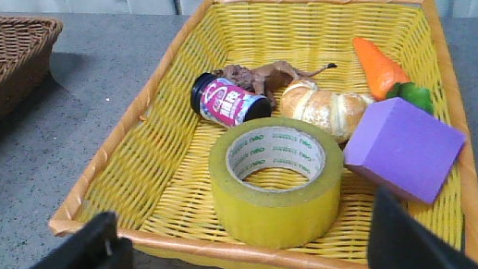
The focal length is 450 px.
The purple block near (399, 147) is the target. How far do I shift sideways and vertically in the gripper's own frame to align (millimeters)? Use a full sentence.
It's 116 mm to the right and 70 mm down in the gripper's frame.
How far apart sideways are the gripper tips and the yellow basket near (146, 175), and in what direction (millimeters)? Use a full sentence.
The arm's lateral step to align the jaws with the yellow basket near (146, 175) is 87 mm to the left.
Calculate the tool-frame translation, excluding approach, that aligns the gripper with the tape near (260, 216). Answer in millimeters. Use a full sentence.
Move the gripper 12 mm to the right and 117 mm down.
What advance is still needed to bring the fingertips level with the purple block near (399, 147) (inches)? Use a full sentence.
The purple block near (399, 147) lies ahead of the gripper tips, along the gripper axis, by 8.4 in.
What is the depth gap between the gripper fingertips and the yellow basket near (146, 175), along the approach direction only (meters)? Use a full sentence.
The along-axis distance from the fingertips to the yellow basket near (146, 175) works out to 0.267 m.
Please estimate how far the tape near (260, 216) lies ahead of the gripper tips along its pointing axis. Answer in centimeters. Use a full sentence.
The approach depth from the fingertips to the tape near (260, 216) is about 19.1 cm.
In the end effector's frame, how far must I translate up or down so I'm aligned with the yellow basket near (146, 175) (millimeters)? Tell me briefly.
Move 123 mm down.
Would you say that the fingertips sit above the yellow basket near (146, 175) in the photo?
No.
